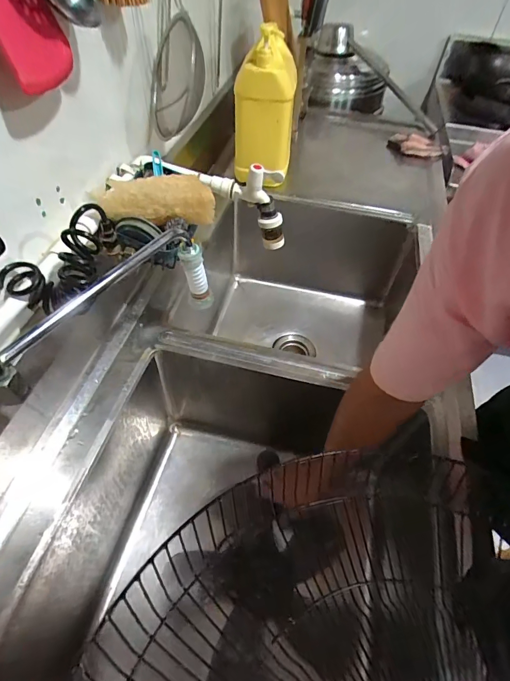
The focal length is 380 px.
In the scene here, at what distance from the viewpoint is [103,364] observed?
2.000 ft

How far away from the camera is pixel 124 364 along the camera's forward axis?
61.6 centimetres

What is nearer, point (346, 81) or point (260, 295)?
point (260, 295)

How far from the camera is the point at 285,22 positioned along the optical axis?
97.1cm

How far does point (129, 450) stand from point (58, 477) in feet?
0.491

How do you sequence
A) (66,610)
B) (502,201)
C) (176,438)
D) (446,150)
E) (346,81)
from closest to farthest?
(502,201)
(66,610)
(176,438)
(446,150)
(346,81)

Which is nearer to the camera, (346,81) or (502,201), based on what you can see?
(502,201)

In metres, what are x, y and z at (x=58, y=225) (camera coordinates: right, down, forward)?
(-0.268, -0.158, 0.523)

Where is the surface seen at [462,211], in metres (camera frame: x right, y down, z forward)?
(0.146, -0.091, 0.270)

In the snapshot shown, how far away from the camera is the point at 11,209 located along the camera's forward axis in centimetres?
45.9

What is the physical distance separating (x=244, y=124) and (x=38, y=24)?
0.478 meters

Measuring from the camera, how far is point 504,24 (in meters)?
1.242

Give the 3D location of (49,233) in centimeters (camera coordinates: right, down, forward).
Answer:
(-27.4, -14.2, 51.1)

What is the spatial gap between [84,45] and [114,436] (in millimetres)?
510

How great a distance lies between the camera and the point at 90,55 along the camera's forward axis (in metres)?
0.480

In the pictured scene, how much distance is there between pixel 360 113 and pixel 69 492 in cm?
137.3

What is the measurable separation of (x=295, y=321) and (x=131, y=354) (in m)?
0.525

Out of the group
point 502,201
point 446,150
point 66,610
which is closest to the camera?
point 502,201

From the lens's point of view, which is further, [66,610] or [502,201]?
[66,610]

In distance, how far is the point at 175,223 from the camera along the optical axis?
56.2cm

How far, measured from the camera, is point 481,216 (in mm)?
256

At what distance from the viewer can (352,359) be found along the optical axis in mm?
1007

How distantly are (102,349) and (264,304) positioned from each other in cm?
52.3
